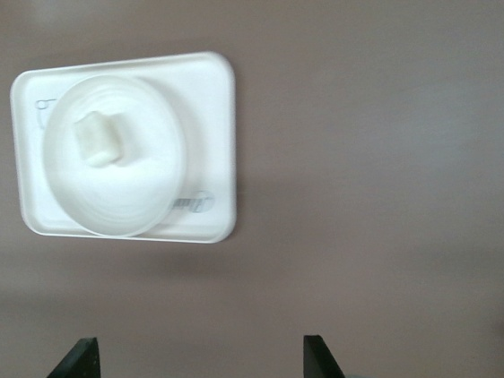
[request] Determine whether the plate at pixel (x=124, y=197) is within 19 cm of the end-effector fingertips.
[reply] No
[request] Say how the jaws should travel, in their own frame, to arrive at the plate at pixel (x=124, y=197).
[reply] 11.6 cm left, 5.1 cm up, 29.3 cm forward
